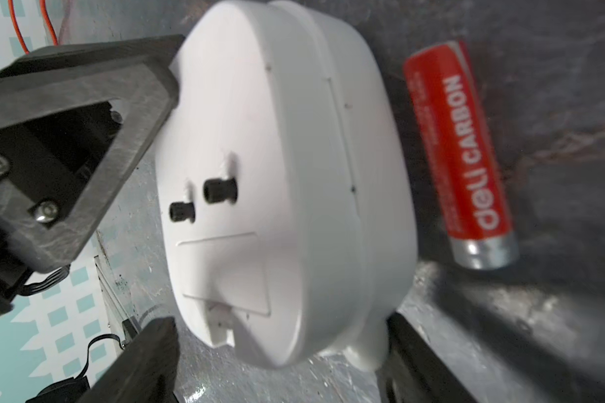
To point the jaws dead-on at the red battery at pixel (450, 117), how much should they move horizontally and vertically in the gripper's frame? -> right: 39 millimetres; up: 61 millimetres
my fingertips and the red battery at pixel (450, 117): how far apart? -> around 73 millimetres
